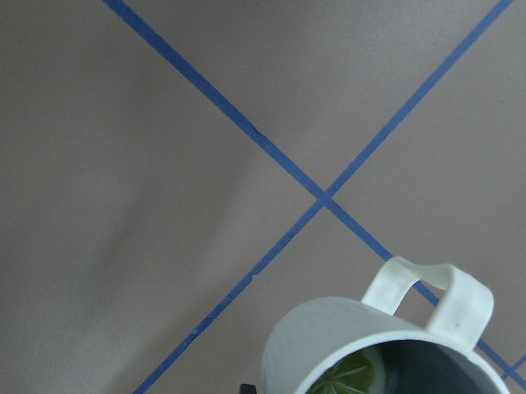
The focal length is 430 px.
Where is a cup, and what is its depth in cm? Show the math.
Position in the image: (432, 382)
Opposite edges: (267, 342), (476, 342)
Span in pixels = 476 - 267 = 209 px
Real span ≈ 9.8 cm
Depth = focal length * real span / span in pixels = 430 * 9.8 / 209 = 20.2 cm
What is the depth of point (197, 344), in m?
0.432
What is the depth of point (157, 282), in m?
0.397
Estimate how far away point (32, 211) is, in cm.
34.7
